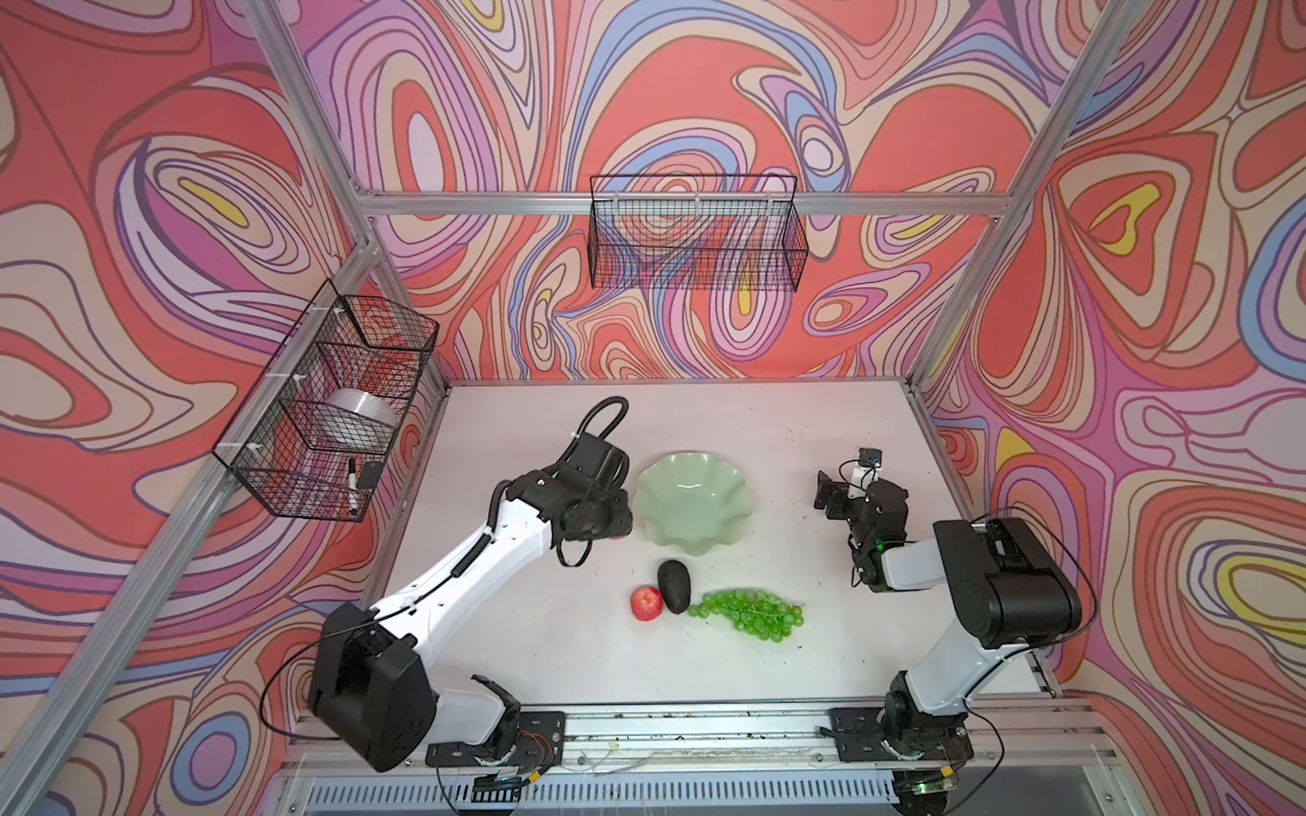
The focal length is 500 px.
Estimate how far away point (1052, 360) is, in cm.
84.7
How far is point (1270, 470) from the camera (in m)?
0.55
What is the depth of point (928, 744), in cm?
69.3
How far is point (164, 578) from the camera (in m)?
0.54
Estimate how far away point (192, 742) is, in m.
0.59
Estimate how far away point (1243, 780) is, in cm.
58.1
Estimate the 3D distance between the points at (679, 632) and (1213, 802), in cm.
69.9
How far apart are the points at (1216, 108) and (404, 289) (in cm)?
129.1
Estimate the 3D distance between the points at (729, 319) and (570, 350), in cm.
38.6
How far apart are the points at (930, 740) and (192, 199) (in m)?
1.18
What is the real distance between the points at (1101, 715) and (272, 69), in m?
1.58
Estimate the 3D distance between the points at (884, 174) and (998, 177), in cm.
20.8
